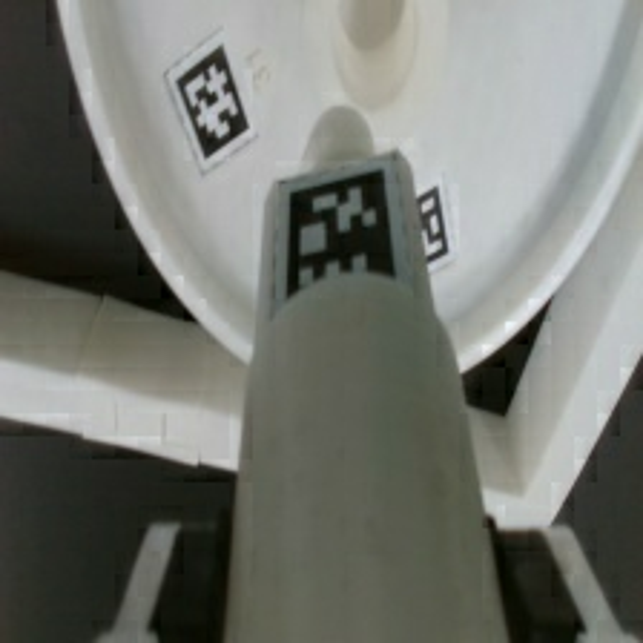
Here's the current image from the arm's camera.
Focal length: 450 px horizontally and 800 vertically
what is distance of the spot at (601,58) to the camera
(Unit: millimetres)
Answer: Roughly 163 mm from the viewpoint.
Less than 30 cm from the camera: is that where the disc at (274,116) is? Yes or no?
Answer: Yes
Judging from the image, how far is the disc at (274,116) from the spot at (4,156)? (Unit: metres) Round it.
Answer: Somewhere around 0.11 m.
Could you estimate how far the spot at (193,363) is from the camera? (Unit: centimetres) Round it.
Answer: It's 20 cm away.
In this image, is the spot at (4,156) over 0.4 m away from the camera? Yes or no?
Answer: No
